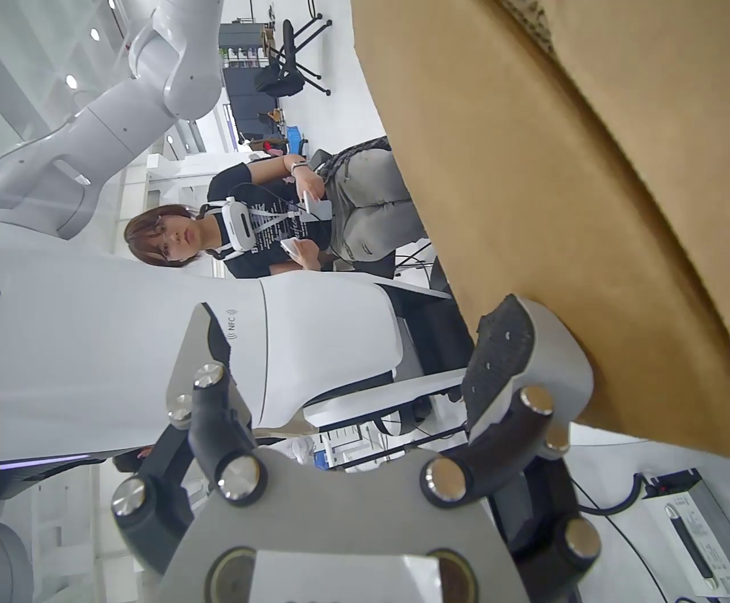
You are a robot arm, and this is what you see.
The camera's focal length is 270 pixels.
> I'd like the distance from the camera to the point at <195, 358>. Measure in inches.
It's 3.6 inches away.
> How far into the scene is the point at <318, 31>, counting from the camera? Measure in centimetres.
Looks like 244.1 centimetres.
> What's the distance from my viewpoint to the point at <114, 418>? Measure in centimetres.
The depth is 26.2 centimetres.
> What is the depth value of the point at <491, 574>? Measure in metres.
The point at <491, 574> sits about 0.045 metres away.
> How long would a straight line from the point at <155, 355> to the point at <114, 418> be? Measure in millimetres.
Close to 71 millimetres.
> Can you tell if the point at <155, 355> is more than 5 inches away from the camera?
Yes.
